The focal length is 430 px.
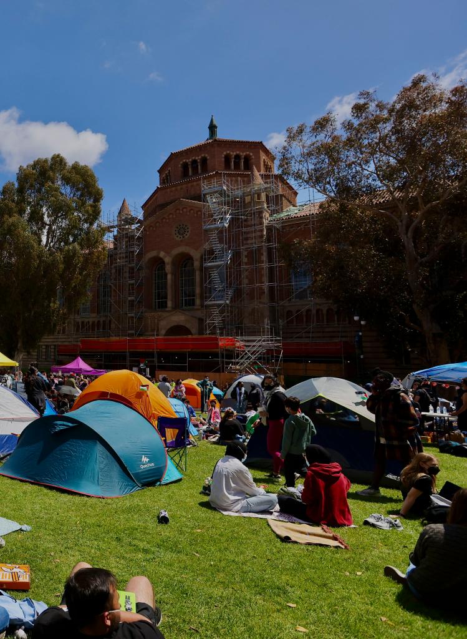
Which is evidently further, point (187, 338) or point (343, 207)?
point (187, 338)

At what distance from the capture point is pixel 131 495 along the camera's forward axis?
277 inches

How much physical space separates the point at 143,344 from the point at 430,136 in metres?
23.2

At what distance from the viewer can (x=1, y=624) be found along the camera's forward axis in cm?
322

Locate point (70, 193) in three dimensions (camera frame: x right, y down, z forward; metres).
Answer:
(-12.65, -9.77, 33.16)

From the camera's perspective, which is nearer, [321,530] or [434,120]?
[321,530]

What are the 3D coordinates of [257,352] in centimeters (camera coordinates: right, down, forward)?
(169, 234, 3048)

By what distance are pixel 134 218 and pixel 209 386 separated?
26492 mm

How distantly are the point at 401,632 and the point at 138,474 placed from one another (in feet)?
16.4

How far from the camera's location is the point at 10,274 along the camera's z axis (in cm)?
3011

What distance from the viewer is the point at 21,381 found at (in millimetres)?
22156

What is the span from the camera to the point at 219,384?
25.5m

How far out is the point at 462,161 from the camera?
68.3 feet

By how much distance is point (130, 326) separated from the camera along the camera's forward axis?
39.5 m

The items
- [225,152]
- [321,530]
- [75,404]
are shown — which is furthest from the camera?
[225,152]

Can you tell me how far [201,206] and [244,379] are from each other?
21720 millimetres

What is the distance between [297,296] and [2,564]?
102 feet

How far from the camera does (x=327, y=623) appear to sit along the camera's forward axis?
3.61m

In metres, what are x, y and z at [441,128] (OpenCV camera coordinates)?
(9.86, -9.08, 20.25)

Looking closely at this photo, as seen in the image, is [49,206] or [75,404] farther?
[49,206]

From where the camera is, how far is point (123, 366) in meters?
34.6

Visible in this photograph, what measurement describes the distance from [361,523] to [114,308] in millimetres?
38067

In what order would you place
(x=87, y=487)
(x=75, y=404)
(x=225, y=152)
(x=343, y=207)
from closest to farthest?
(x=87, y=487) < (x=75, y=404) < (x=343, y=207) < (x=225, y=152)
